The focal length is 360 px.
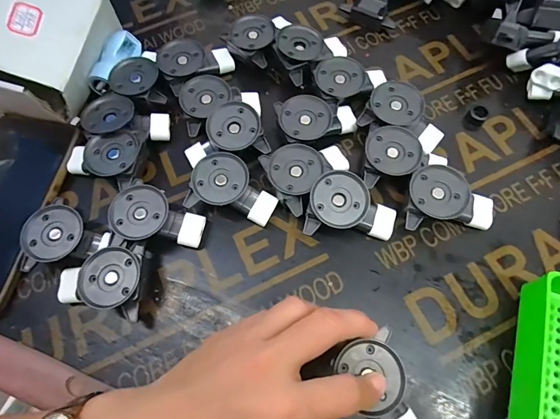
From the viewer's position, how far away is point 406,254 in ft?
0.909

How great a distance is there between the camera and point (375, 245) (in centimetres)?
28.1

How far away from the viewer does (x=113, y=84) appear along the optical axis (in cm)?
31.6

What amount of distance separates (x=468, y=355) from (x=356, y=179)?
14.4 cm

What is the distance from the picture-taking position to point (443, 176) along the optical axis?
0.271 meters

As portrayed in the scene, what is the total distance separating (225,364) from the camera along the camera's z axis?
184mm

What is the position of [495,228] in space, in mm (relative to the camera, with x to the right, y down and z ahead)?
(167, 15, 282)

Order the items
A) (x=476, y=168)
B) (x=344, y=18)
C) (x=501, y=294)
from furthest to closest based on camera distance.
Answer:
1. (x=344, y=18)
2. (x=476, y=168)
3. (x=501, y=294)

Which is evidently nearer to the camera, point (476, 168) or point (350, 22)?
point (476, 168)

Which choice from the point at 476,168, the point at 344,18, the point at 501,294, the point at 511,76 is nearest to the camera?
the point at 501,294

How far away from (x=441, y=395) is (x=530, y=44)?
11.71 inches

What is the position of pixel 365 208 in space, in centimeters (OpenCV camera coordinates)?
(6.2, 0.0, 26.5)

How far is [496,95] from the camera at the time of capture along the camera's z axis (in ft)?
1.082

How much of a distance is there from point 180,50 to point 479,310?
0.325 metres

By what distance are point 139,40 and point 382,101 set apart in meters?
0.250

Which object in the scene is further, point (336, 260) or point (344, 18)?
point (344, 18)

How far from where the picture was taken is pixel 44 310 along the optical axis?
26.8 centimetres

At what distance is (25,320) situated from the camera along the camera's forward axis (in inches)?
10.53

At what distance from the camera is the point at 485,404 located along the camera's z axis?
0.778ft

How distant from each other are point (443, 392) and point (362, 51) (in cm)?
30.1

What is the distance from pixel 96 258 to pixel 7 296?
0.081m

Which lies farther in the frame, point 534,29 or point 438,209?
point 534,29

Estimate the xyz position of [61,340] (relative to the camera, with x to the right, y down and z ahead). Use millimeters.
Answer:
(-158, 95, 263)
